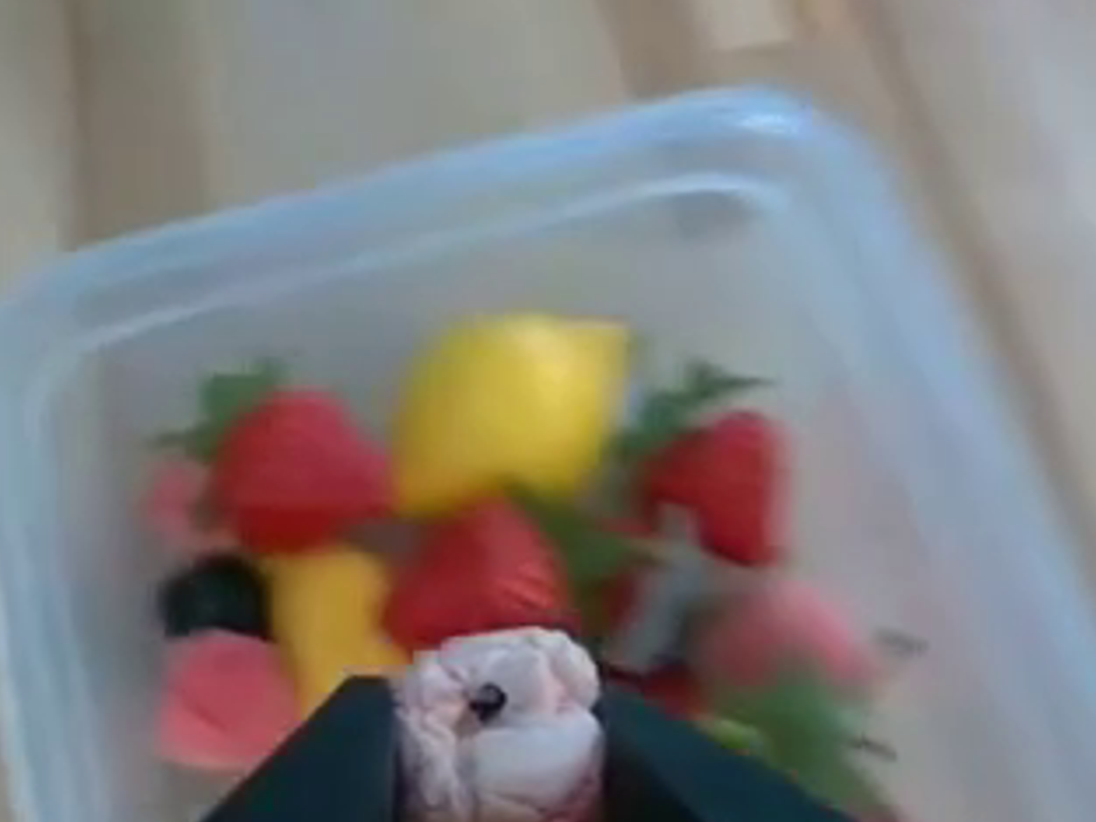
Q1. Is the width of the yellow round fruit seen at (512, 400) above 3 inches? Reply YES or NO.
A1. NO

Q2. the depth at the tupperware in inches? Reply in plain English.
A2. Looking through the camera, the tupperware is about 8.3 inches away.

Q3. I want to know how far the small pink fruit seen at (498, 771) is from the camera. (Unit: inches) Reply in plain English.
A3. The estimated depth of the small pink fruit seen at (498, 771) from the camera is 3.7 inches.

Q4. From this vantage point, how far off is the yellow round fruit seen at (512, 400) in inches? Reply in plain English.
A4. The camera is separated from the yellow round fruit seen at (512, 400) by 8.8 inches.

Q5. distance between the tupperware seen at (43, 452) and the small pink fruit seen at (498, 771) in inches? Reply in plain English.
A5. The tupperware and the small pink fruit seen at (498, 771) are 5.7 inches apart.

